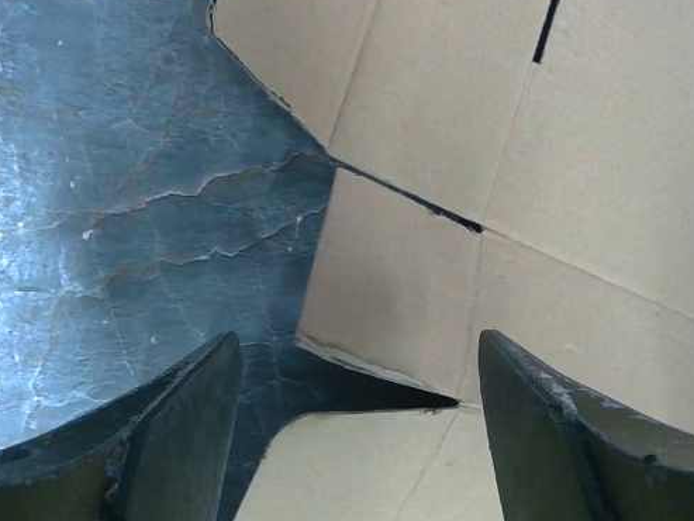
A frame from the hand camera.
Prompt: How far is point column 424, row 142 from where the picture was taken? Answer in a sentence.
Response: Point column 424, row 142 has a depth from the camera of 18.8 cm.

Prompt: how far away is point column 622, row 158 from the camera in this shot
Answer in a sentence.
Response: The image puts point column 622, row 158 at a depth of 22.0 cm.

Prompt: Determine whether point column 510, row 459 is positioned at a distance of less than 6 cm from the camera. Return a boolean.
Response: false

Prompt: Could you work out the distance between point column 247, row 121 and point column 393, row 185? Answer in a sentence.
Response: The segment joining point column 247, row 121 and point column 393, row 185 has a length of 5.2 cm.

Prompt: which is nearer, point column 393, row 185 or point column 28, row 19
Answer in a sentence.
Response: In the depth comparison of point column 393, row 185 and point column 28, row 19, the closer one is point column 28, row 19.

